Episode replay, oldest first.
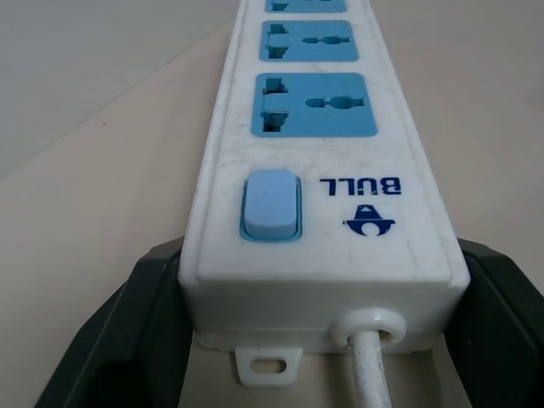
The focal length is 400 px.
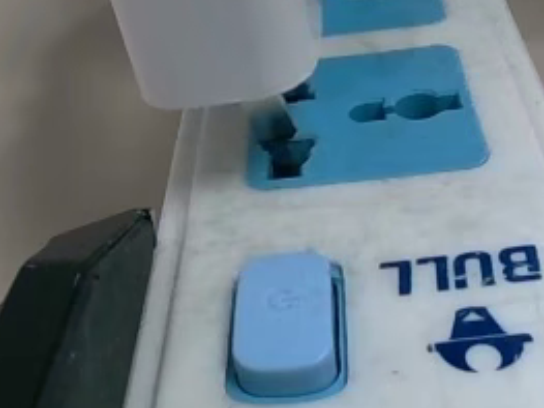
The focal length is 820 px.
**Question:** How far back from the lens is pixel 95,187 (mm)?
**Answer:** about 174 millimetres

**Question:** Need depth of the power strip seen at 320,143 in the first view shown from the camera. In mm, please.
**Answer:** about 97 millimetres

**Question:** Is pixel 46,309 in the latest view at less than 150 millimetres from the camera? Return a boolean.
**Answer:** true

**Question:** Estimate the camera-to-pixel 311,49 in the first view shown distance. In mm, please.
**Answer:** about 133 millimetres

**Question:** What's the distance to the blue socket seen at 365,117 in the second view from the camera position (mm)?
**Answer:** about 124 millimetres

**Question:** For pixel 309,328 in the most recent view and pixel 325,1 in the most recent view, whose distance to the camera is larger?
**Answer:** pixel 325,1 in the most recent view

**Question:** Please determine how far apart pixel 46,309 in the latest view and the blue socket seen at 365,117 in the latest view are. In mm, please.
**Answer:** about 63 millimetres

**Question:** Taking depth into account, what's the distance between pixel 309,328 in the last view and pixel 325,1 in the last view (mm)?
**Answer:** about 82 millimetres

